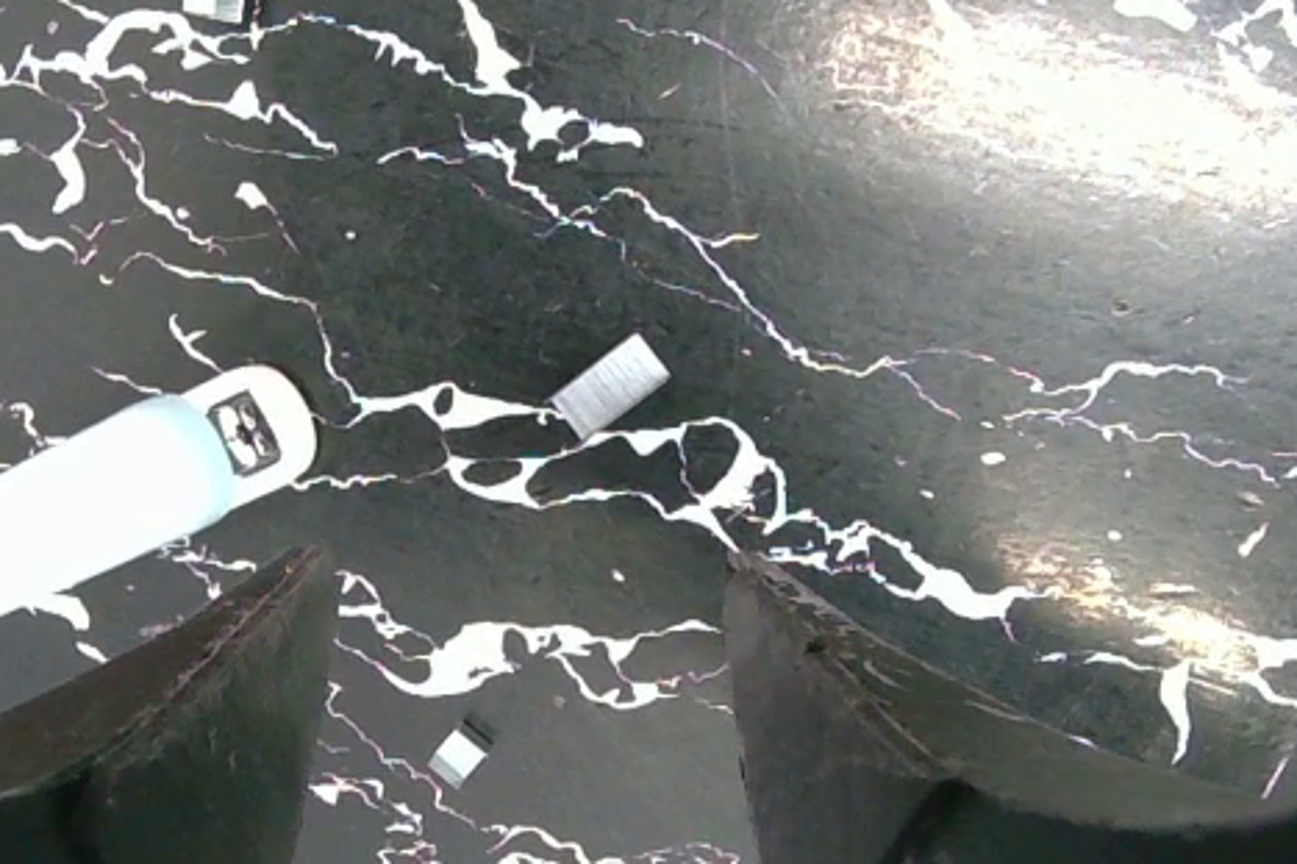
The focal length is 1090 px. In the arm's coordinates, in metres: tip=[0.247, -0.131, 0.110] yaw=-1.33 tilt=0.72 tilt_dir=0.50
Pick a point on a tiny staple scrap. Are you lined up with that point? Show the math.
Tiny staple scrap: at (623, 379)
Where the gripper would land if lowered straight down: (626, 448)
Gap right in the image ≈ -0.001 m
Gap up in the image ≈ 0.017 m
Image right, in the arm's axes = (cos(yaw), sin(yaw)) = (cos(-1.33), sin(-1.33)) = (0.238, -0.971)
Image up, in the arm's axes = (-sin(yaw), cos(yaw)) = (0.971, 0.238)
Move = gap right · image right + gap up · image up = -0.001 · (0.238, -0.971) + 0.017 · (0.971, 0.238) = (0.016, 0.005) m
Target = tip + move = (0.247, -0.131) + (0.016, 0.005) = (0.263, -0.126) m
Length of the move = √(0.016² + 0.005²) = 0.017 m
Lined up (within 0.02 m)? 0.017 < 0.02, so yes
